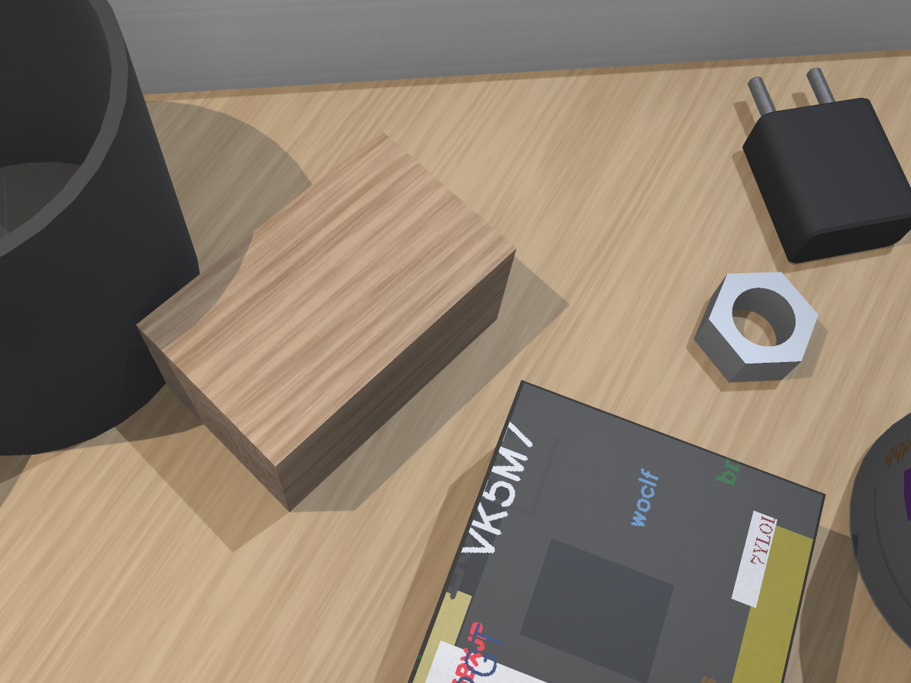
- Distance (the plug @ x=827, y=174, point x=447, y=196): 4.3 inches.
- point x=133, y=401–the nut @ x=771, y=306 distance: 6.6 inches.
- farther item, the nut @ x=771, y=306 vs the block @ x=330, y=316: The nut.
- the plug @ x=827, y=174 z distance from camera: 10.8 inches.
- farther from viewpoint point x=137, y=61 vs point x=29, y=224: Point x=137, y=61.
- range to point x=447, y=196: 9.4 inches.
